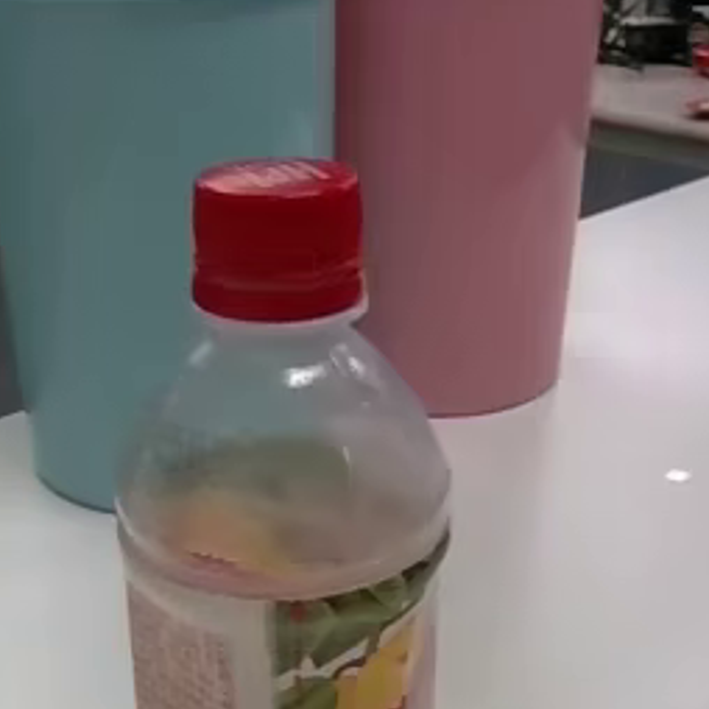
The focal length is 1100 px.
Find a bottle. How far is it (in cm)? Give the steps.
Location: (283, 693)
Edges: (129, 621), (434, 621)
Size in pixels = 434 - 129 = 305 px
Physical size: about 6.2 cm
Depth = focal length * physical size / size in pixels = 1100 * 6.2 / 305 = 22.4 cm
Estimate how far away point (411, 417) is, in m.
0.208
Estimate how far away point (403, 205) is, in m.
0.527
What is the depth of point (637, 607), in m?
0.426
